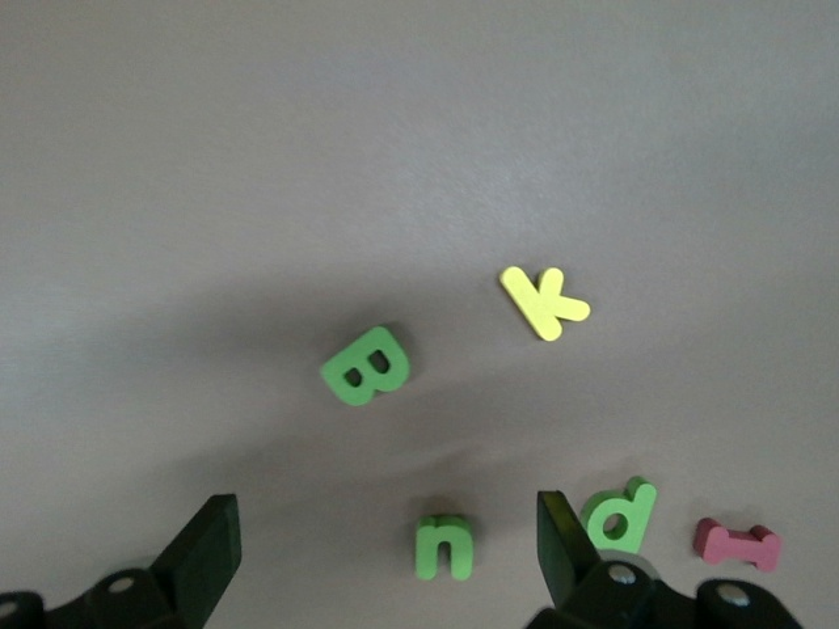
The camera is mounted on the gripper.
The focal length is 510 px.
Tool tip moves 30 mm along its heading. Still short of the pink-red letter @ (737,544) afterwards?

yes

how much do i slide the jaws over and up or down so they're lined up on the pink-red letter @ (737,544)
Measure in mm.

right by 143; down by 41

